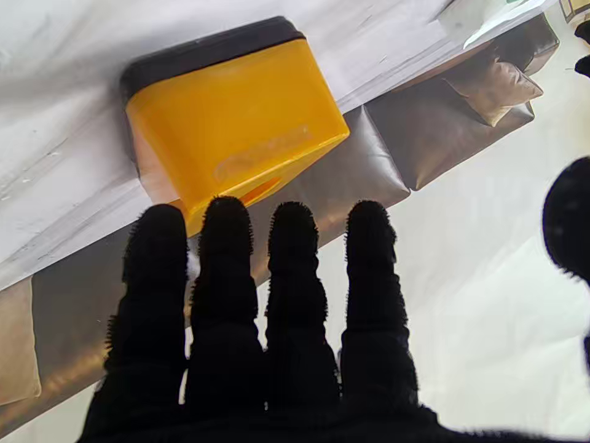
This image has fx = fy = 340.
Question: Camera-to-point (309, 75) range, in mm? A rough figure will do. Tell me briefly.
Answer: Maybe 184 mm.

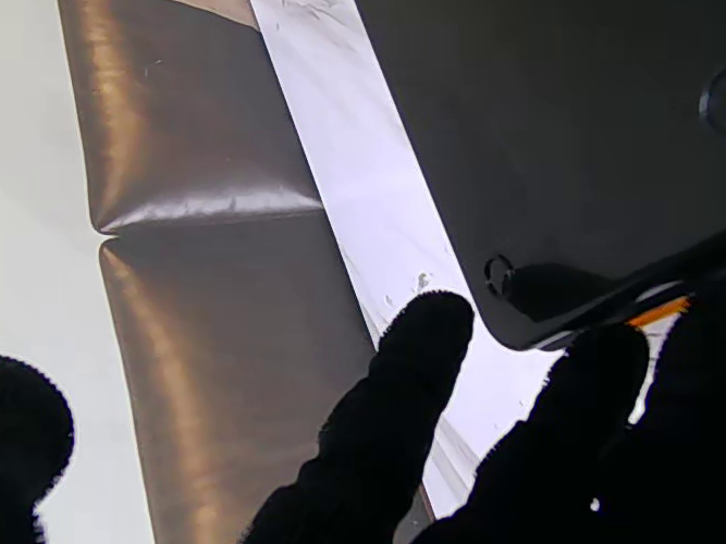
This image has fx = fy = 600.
Question: Camera-to-point (422, 341) range, in mm? A rough figure will do. Tell me briefly.
Answer: Maybe 138 mm.

